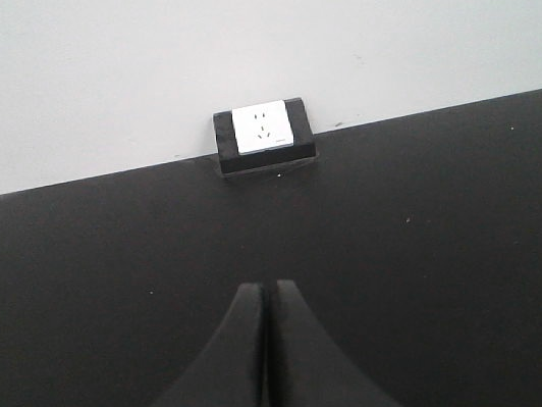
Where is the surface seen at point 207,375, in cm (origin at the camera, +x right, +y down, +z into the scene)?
(-1.0, 2.6, 7.7)

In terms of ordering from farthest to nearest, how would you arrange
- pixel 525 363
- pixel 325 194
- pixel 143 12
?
pixel 143 12
pixel 325 194
pixel 525 363

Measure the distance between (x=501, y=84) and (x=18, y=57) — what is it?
758 mm

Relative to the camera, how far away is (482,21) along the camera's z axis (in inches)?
30.59

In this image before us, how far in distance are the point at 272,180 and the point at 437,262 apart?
282mm

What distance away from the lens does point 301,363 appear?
81mm

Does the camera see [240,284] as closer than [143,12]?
Yes

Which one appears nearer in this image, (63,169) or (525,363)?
(525,363)

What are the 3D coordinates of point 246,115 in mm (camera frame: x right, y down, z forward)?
(-39, -136, 769)

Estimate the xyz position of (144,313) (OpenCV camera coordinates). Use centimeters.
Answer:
(-12.6, 10.9, 49.9)

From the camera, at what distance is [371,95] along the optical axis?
2.668ft

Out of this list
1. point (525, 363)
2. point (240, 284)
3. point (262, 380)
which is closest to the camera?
point (262, 380)

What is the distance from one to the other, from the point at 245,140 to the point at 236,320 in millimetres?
663

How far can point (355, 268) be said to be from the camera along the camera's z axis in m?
0.508

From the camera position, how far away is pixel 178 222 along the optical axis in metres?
0.646

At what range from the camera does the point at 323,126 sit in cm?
83.0

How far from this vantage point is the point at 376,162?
70.2 centimetres

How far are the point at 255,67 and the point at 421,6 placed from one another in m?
0.267

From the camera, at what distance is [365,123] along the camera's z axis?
0.833 m

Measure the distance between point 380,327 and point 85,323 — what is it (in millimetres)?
287

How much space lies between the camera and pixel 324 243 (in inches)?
21.83

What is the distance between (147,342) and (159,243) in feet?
0.546

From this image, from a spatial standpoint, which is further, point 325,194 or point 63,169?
point 63,169
